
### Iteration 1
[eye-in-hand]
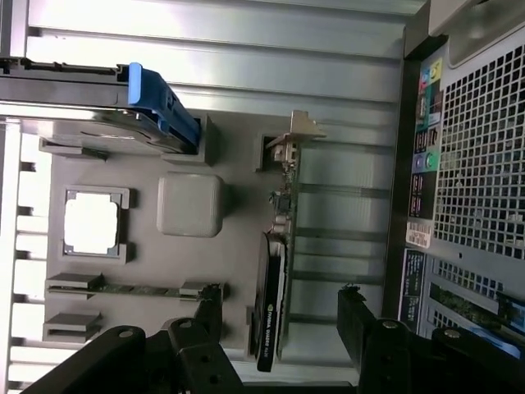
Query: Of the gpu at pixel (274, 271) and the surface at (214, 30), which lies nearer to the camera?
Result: the gpu at pixel (274, 271)
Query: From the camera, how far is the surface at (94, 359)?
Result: 8.1 cm
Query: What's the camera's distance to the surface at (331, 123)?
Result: 28.7 cm

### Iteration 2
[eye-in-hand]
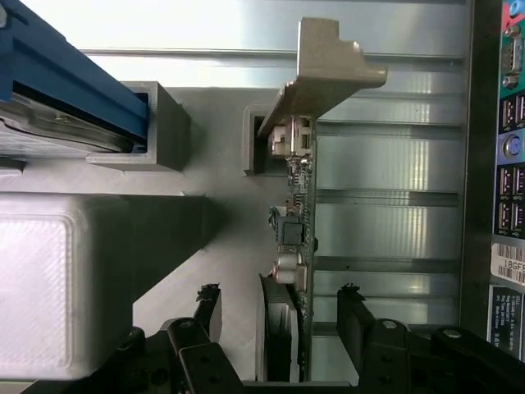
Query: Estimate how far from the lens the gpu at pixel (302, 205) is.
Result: 11.3 cm
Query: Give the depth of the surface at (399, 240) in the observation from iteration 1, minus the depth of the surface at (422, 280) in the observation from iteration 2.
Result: 8.6 cm
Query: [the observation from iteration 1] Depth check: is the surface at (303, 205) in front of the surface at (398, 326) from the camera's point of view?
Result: nope

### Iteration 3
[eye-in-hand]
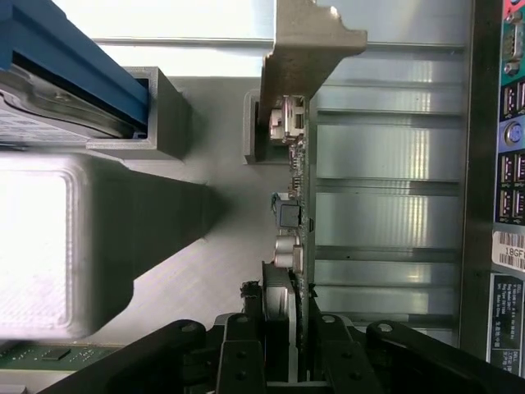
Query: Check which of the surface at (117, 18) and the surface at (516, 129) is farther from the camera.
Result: the surface at (117, 18)
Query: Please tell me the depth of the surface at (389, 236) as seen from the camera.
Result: 18.8 cm
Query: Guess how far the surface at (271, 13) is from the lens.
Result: 18.7 cm

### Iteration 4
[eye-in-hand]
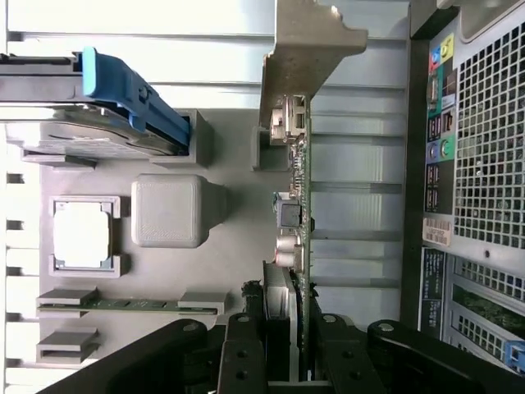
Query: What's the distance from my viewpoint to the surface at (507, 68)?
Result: 16.5 cm

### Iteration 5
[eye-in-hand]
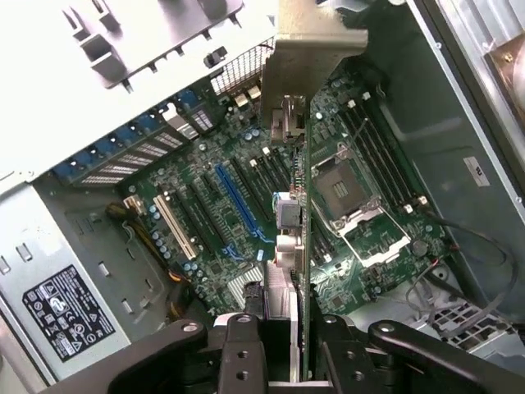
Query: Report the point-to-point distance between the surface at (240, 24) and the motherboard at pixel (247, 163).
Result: 17.8 cm
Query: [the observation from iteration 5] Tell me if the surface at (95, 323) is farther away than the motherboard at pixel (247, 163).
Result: nope
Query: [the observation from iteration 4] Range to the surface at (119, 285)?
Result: 26.5 cm

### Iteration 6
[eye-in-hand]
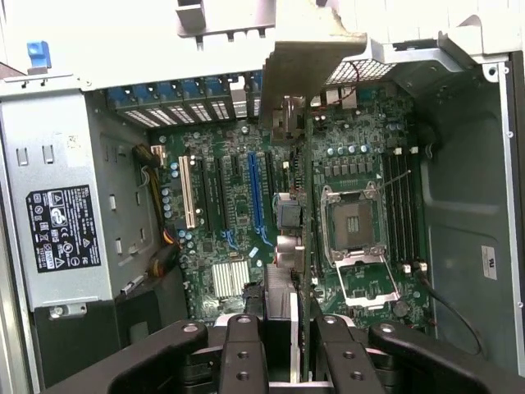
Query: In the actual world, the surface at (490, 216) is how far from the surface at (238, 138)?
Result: 27.2 cm
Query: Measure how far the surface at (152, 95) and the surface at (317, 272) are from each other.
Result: 27.2 cm
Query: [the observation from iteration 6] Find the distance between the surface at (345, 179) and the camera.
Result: 39.7 cm
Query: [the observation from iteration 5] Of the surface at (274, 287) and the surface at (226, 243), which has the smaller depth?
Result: the surface at (274, 287)
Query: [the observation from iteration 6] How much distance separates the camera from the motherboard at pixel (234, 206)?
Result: 39.6 cm
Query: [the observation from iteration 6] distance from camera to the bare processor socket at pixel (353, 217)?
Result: 39.8 cm
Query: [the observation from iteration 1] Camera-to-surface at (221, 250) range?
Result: 28.5 cm
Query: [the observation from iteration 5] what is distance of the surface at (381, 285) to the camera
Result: 40.4 cm
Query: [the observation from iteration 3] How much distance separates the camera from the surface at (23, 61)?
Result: 7.4 cm
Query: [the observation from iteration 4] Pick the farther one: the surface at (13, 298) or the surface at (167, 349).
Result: the surface at (13, 298)
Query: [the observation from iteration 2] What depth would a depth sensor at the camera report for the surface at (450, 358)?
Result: 8.9 cm
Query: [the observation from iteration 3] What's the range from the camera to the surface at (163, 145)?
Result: 15.3 cm
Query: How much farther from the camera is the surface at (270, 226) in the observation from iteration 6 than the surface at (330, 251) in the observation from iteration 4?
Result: 12.8 cm
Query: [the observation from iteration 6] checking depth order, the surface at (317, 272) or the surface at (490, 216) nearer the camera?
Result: the surface at (490, 216)
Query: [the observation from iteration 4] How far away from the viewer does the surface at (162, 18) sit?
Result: 26.6 cm
